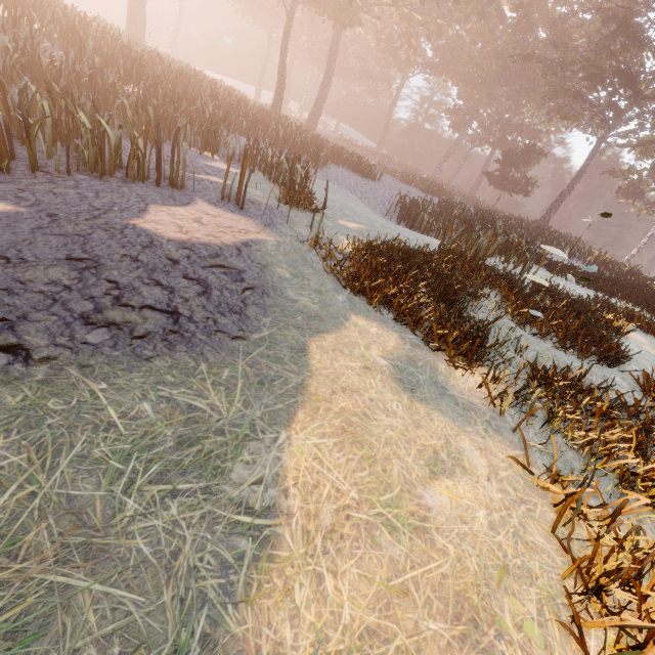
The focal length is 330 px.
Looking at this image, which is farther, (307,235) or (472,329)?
(307,235)

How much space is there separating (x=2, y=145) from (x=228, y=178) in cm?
562

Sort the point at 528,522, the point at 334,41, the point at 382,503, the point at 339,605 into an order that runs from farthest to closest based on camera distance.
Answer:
the point at 334,41
the point at 528,522
the point at 382,503
the point at 339,605

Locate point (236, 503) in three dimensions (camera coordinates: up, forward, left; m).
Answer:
(-1.10, 2.06, 0.57)

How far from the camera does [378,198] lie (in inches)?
827

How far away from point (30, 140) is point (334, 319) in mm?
5859

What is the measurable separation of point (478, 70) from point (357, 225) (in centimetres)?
4579

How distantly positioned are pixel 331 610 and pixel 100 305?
320 centimetres

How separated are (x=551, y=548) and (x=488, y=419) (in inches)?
55.5

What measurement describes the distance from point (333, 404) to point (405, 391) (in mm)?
1009

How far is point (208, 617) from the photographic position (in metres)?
1.57

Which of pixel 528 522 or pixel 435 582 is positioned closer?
pixel 435 582

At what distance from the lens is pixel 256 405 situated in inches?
109

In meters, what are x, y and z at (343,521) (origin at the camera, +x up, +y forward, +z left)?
(-1.29, 2.18, -0.11)

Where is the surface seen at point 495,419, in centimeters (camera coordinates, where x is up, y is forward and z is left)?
(-108, 386, -198)

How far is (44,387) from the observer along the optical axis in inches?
90.8

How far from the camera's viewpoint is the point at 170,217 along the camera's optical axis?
5754 mm

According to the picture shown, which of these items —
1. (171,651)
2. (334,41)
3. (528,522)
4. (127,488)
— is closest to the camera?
(171,651)

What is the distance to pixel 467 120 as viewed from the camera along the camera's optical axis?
49281mm

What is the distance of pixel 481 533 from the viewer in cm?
245

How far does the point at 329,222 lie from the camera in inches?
361

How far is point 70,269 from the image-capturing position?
3.55 meters

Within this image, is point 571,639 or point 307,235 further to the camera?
point 307,235
